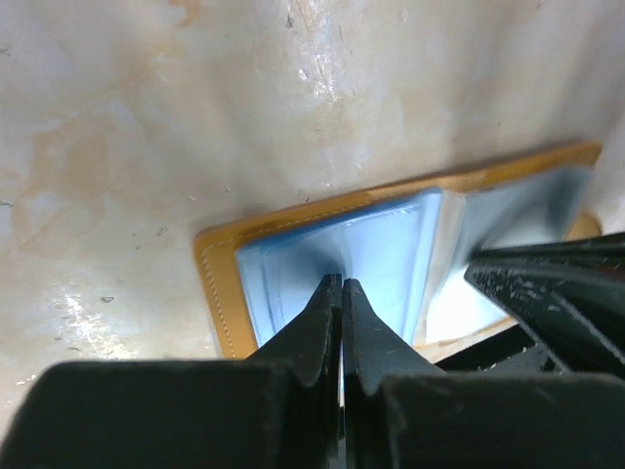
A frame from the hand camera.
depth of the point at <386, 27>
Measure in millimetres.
The camera is 106 millimetres from the point at <386, 27>.
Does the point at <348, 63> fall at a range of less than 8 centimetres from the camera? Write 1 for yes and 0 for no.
0
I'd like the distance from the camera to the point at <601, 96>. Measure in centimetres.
The depth is 14.9 centimetres.
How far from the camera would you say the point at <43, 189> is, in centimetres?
I'd say 10.2 centimetres.
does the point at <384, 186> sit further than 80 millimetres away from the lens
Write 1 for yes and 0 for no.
1
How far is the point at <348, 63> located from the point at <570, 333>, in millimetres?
Close to 130 millimetres.
